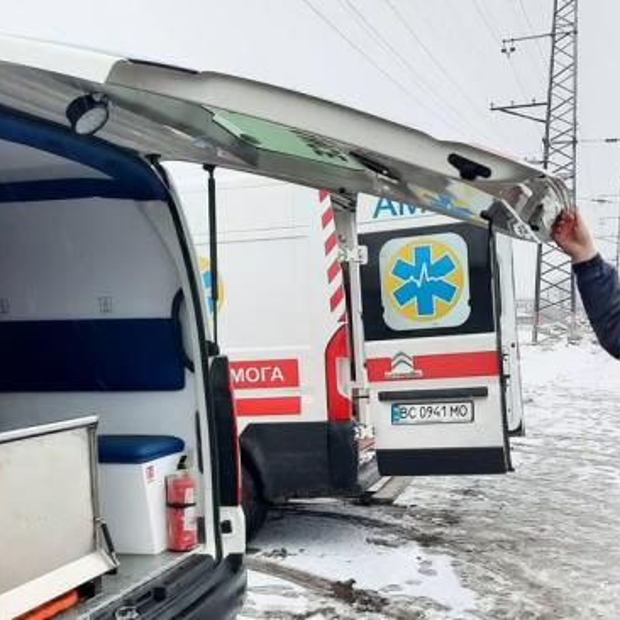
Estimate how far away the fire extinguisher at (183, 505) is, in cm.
319.9
